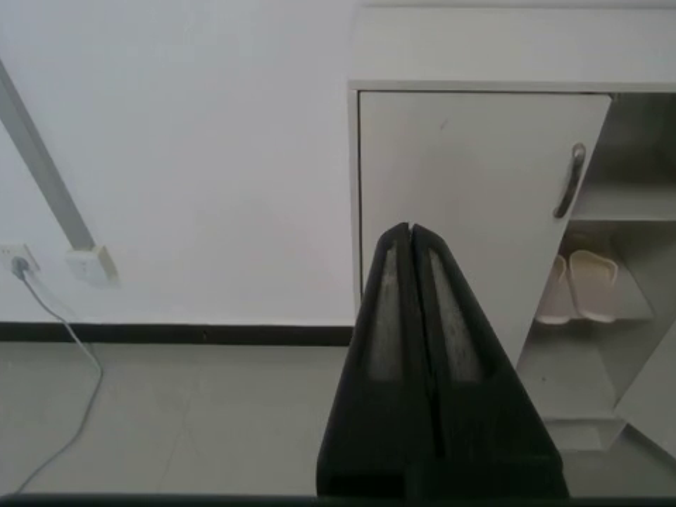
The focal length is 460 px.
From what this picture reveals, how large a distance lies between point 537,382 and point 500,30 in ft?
1.935

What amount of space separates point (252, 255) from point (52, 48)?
0.421m

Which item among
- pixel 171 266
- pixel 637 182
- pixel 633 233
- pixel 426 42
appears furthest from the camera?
pixel 171 266

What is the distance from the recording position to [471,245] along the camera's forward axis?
499 mm

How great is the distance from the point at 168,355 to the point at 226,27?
0.703 metres

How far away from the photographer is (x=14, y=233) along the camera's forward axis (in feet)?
2.914

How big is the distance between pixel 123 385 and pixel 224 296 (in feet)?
0.947

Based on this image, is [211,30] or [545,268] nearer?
[545,268]

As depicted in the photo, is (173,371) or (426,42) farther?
(173,371)

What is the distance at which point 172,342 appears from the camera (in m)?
1.057

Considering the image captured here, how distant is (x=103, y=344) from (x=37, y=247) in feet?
0.903

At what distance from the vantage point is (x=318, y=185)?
76.6 cm

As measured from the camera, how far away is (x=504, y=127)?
40.6 centimetres

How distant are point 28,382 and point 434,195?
0.982 meters

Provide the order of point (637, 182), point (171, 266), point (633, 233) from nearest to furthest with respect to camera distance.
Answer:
1. point (637, 182)
2. point (633, 233)
3. point (171, 266)

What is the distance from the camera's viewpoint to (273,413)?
0.929 metres

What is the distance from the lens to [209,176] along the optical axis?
0.771m

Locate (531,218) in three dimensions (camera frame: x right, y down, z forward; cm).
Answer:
(20.2, -3.6, 47.1)

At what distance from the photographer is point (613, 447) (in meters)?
0.838

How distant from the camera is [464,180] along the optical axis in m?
0.445

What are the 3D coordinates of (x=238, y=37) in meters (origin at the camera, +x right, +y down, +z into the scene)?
(-0.130, -0.286, 0.630)

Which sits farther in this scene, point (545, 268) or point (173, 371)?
point (173, 371)

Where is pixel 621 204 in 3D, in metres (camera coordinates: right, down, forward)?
(0.361, -0.062, 0.566)
